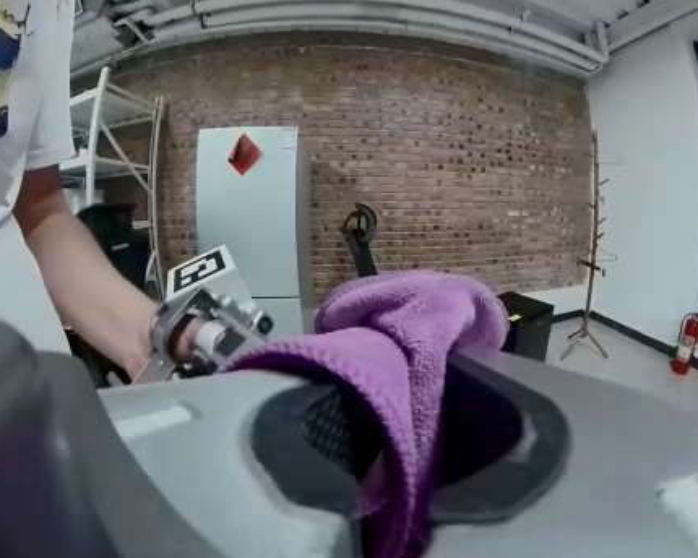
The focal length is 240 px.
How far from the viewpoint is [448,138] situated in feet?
4.806

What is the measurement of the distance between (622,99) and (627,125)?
248mm

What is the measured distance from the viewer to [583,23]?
700 mm

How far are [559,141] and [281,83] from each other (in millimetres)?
2292

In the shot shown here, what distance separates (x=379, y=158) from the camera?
1.542m

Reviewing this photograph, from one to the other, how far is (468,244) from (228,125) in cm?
195.4

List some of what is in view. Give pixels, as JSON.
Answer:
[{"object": "cloth", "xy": [400, 334]}]

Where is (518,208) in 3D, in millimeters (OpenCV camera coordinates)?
(1309, -518, 1564)

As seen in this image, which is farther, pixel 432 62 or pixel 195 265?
pixel 432 62

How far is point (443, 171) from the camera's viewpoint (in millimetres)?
1537

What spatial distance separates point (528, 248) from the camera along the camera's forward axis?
1643mm

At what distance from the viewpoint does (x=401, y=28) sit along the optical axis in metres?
1.141

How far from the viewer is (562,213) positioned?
1529 mm

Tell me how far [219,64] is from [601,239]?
3.477 meters

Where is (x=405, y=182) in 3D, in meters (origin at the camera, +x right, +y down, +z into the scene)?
(0.369, -0.663, 1.579)

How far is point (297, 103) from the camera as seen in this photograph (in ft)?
4.769

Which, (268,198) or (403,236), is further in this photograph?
(403,236)
